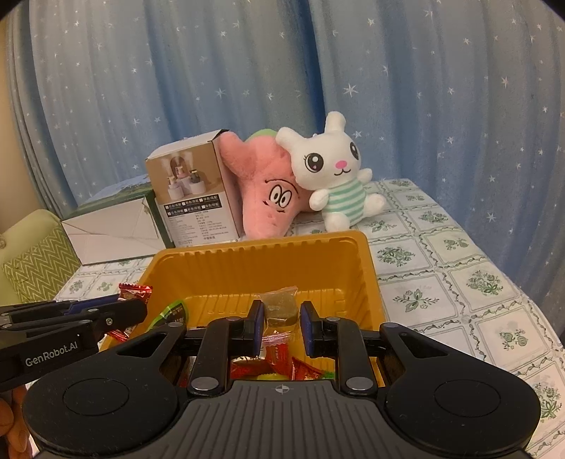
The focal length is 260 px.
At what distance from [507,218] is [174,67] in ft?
3.427

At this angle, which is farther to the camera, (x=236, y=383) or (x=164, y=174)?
(x=164, y=174)

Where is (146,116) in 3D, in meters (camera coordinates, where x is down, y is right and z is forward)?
(-0.395, -0.420, 0.667)

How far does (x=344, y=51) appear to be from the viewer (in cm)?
43.1

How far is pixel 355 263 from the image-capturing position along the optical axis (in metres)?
0.271

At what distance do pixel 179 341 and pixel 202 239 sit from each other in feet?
1.354

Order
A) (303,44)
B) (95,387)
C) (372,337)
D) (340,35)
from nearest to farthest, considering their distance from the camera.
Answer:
(95,387), (372,337), (340,35), (303,44)

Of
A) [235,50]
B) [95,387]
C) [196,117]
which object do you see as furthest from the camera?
[196,117]

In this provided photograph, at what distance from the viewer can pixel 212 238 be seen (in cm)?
47.3

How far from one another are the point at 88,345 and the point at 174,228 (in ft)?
1.273

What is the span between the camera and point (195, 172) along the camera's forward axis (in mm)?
406

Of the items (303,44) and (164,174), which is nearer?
(164,174)

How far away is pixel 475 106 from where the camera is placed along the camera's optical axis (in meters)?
0.442

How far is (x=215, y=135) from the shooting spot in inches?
15.81

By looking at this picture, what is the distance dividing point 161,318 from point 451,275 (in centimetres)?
35.1

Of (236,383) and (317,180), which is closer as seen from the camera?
(236,383)

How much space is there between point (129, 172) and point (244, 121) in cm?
48.8

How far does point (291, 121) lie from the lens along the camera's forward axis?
0.537 meters

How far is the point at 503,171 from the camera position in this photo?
0.482 metres

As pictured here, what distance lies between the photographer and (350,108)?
50.4 cm

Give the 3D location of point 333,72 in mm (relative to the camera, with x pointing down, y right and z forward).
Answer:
(-360, 107, 463)

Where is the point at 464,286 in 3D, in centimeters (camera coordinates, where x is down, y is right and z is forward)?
(5.2, 22.5, 26.7)

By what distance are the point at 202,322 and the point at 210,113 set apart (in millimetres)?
566
